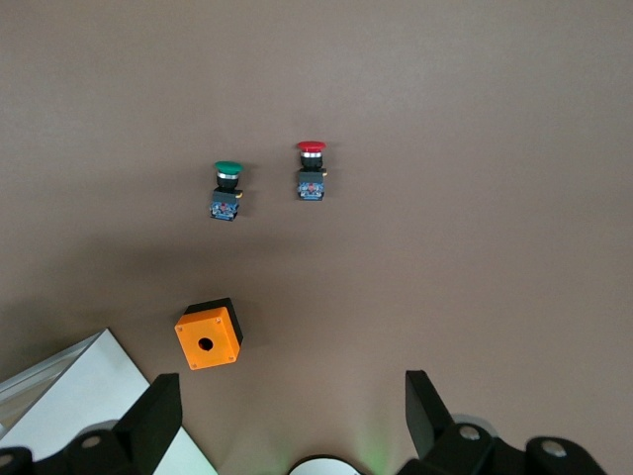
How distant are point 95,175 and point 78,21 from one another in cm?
19.8

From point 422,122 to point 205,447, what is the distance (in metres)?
0.674

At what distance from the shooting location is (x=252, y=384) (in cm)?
65.7

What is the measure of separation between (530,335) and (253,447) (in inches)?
20.73

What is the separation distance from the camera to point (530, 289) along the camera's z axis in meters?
0.601

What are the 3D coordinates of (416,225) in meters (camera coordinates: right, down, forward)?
(0.146, -0.021, 0.568)

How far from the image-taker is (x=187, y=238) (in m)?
0.576

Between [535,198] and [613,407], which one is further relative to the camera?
[613,407]

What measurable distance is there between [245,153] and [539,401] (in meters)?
0.651

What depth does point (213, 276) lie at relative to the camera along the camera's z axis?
0.595 metres

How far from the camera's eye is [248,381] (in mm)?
656

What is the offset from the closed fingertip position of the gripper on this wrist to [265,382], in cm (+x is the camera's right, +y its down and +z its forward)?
(-8.1, 18.7, 49.3)

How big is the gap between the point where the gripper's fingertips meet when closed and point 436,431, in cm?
6.8

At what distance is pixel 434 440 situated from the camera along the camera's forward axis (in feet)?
0.378

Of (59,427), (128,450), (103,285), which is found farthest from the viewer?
(103,285)

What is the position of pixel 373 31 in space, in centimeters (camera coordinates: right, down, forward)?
(7.0, -26.7, 48.8)

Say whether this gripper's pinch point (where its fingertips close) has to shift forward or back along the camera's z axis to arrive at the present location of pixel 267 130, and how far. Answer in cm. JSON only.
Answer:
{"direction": "forward", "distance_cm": 36.3}

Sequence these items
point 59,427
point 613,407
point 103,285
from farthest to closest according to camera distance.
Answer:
point 613,407, point 103,285, point 59,427

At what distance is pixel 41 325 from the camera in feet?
2.036

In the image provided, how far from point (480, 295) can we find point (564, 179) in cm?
20.9

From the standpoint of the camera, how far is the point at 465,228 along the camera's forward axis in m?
0.570

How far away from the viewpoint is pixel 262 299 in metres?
0.607

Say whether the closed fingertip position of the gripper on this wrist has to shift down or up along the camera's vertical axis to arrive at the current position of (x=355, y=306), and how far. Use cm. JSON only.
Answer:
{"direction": "down", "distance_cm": 4.7}

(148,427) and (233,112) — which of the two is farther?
(233,112)

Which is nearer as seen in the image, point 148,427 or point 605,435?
point 148,427

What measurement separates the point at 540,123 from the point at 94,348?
72.1cm

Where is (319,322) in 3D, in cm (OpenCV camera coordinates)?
(0.2, 13.4, 62.0)
